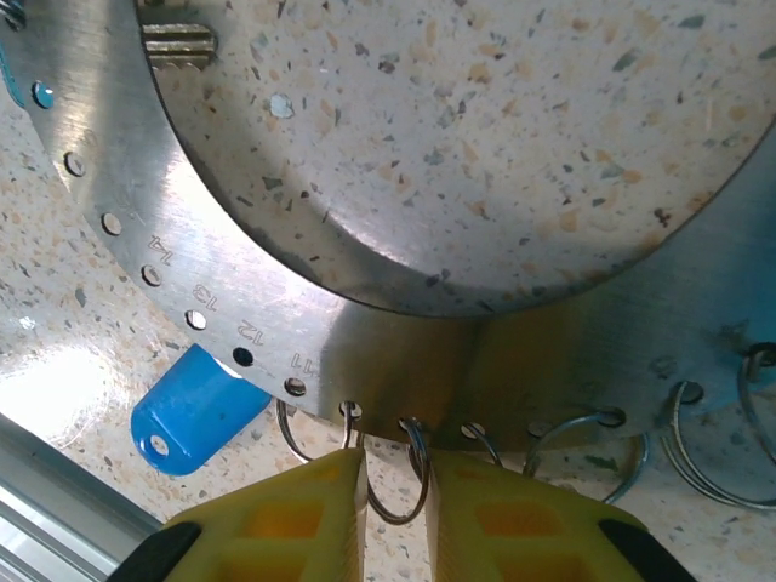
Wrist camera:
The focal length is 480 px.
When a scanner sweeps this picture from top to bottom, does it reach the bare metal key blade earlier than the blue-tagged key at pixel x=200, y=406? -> yes
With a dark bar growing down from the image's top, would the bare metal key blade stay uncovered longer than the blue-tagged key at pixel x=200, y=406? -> no
